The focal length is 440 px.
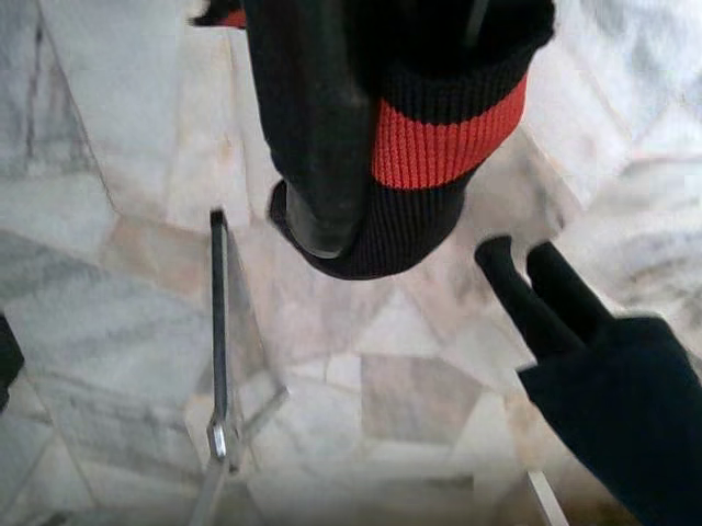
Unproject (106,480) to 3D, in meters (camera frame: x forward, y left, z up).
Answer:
(1.052, 0.603, -0.523)

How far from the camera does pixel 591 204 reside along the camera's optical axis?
0.771 m

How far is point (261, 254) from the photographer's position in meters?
0.792

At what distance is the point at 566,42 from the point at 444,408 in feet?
2.484

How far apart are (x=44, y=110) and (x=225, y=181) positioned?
285 mm

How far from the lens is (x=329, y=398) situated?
3.157ft

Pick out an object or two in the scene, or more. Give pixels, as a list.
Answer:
- red band (440, 141)

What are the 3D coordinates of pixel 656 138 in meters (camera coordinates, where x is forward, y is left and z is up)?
(0.719, -0.512, 0.219)

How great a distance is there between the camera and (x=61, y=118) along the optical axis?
0.662m

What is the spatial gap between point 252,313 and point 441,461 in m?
0.623

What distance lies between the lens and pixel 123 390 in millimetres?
926

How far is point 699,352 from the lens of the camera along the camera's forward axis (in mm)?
951

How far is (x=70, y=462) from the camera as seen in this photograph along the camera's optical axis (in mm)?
1017

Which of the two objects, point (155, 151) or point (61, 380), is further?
point (61, 380)

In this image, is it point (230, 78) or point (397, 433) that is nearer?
point (230, 78)

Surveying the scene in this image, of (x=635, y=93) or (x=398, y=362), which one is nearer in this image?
(x=635, y=93)

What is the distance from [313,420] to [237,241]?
46.6 cm

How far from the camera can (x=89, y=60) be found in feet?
2.060
